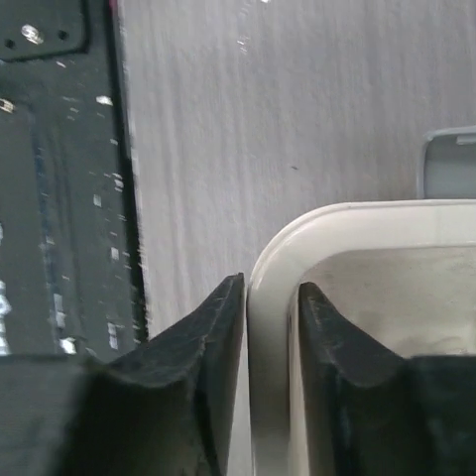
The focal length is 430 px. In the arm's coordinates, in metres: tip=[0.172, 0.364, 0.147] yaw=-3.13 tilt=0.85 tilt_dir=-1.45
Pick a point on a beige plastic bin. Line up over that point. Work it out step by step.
Beige plastic bin: at (397, 243)
Where the gripper would land: (269, 287)
Gap right in the image: about 0.040 m
Gap up in the image: about 0.018 m
Image right, in the arm's axes = (cos(yaw), sin(yaw)) = (cos(-3.13), sin(-3.13)) = (-1.000, -0.012)
Image up, in the arm's axes = (-sin(yaw), cos(yaw)) = (0.012, -1.000)
Move = gap right * image right + gap up * image up = 0.040 * (-1.000, -0.012) + 0.018 * (0.012, -1.000) = (-0.040, -0.018) m
Target = tip + move = (0.172, 0.364) + (-0.040, -0.018) = (0.132, 0.346) m
Distance to move = sqrt((-0.040)^2 + (-0.018)^2) = 0.044 m
Lined up already (within 0.02 m)? 0.044 >= 0.02, so no
